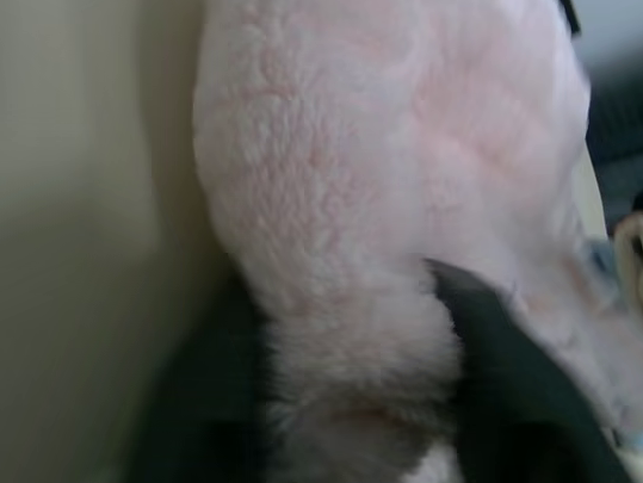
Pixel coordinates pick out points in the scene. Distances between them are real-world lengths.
[INFO] Euclidean distance the spot at pixel (x=292, y=309) to the spot at pixel (x=107, y=242): 1.2 in.
[INFO] the spot at pixel (x=162, y=255)–the spot at pixel (x=251, y=104) distance: 1.1 in.
[INFO] depth of the spot at pixel (x=162, y=255): 2.9 in.
